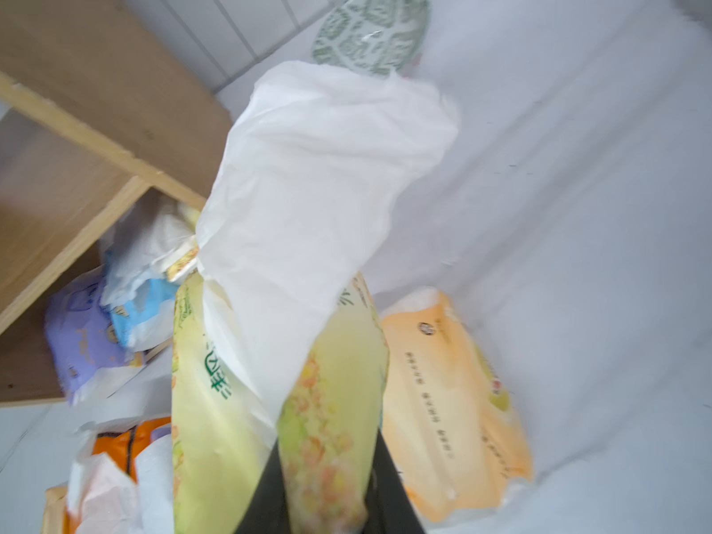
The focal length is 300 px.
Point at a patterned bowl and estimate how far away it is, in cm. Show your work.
Position in the image: (369, 39)
Endpoints: (316, 38), (423, 38)
Size in the image = 423 - 316 = 107 px
True size ≈ 12.7 cm
Depth = focal length * true size / size in the image = 300 * 12.7 / 107 = 35.6 cm
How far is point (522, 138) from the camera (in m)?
0.310
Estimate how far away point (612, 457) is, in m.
0.197
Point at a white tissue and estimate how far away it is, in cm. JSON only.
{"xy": [336, 136], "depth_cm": 10.2}
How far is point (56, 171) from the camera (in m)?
0.267
